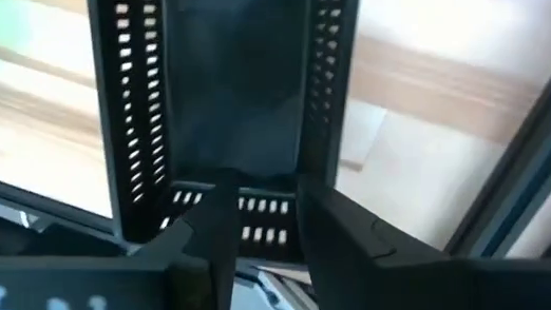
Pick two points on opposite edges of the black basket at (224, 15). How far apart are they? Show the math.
Actual size ≈ 10.9 cm
Edge pixels: (99, 101), (344, 101)
Apparent size = 344 - 99 = 245 px
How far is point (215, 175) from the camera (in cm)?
21.9
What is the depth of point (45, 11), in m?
0.227
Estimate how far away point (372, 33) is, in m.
0.201
